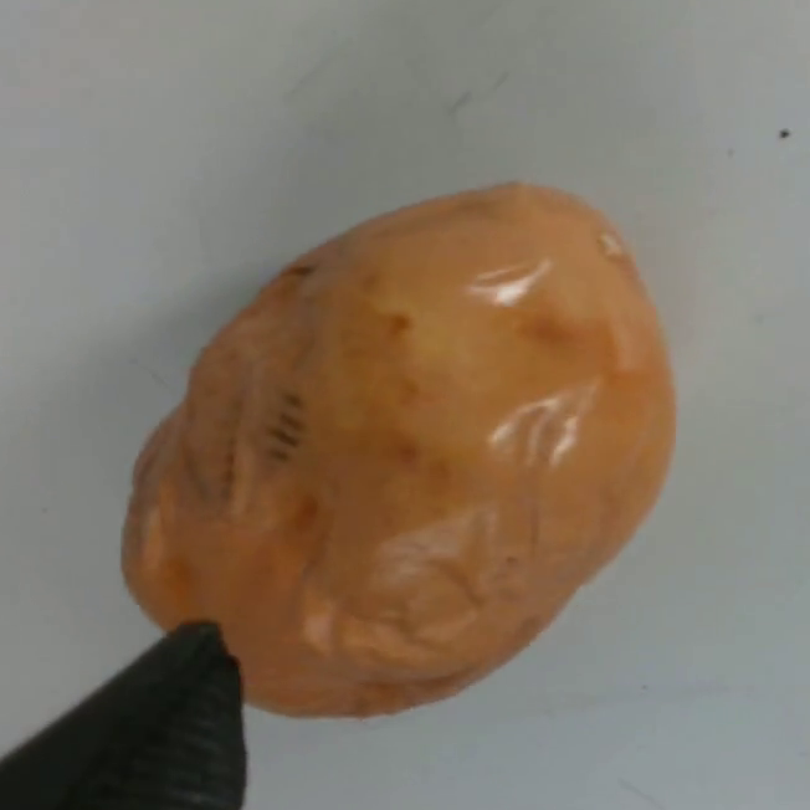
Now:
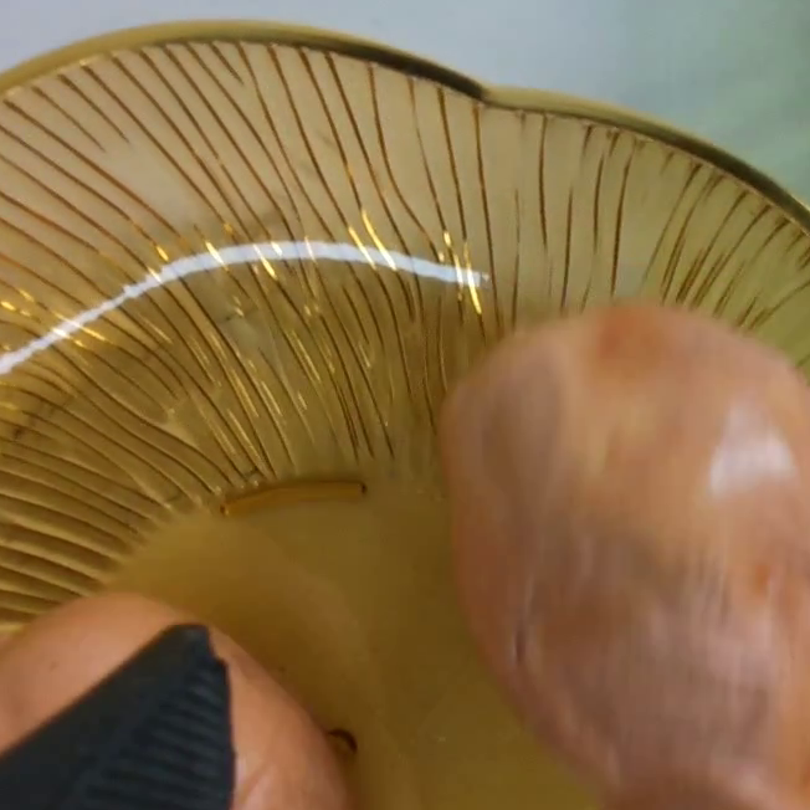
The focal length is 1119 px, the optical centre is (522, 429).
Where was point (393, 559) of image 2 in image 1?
out of view
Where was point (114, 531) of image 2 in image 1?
out of view
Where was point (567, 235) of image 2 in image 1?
out of view
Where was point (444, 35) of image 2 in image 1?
out of view
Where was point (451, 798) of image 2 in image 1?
out of view
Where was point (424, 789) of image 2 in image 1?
out of view
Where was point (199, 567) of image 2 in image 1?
out of view
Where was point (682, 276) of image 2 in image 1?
out of view
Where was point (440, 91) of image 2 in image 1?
out of view
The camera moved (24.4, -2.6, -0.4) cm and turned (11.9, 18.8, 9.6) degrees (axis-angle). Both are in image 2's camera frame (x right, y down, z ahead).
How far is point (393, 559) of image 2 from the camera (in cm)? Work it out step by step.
Match in image 1: out of view, so can't triangulate
Estimated depth ≈ 20.4 cm
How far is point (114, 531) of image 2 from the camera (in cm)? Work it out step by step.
Match in image 1: out of view, so can't triangulate
Estimated depth ≈ 19.9 cm
